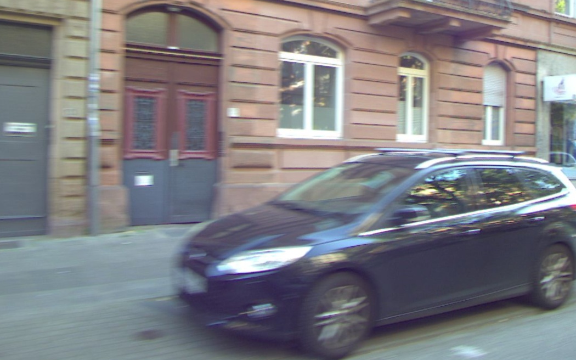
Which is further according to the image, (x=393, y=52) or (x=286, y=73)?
(x=286, y=73)

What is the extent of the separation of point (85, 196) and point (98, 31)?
8.05ft

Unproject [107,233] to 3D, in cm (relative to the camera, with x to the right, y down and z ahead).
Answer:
(-270, 76, 817)

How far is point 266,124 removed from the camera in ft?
32.5

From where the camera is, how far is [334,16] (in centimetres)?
1059

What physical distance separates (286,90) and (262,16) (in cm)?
333

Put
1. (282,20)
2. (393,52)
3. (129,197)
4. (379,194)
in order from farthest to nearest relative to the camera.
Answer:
(393,52), (282,20), (129,197), (379,194)

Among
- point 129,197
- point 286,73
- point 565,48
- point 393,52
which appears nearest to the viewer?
point 129,197

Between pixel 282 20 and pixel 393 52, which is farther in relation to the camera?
pixel 393 52

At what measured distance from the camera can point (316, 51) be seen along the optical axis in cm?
1176

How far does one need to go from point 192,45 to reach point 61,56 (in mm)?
3278

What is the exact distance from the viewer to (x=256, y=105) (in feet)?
32.2

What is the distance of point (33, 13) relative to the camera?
25.4 feet

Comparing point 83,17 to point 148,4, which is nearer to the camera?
point 83,17

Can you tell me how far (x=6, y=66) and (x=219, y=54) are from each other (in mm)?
3398

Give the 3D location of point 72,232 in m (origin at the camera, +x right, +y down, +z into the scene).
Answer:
(-3.20, 0.74, 8.10)

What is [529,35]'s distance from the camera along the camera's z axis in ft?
44.9

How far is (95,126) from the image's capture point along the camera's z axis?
8372 millimetres

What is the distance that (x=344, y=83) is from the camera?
10863 mm

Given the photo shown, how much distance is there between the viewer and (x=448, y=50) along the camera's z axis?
1223cm

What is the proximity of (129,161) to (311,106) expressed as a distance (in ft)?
12.4

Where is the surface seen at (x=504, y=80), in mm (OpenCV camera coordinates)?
(5470, -2424, 13514)

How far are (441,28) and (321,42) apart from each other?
10.00 feet
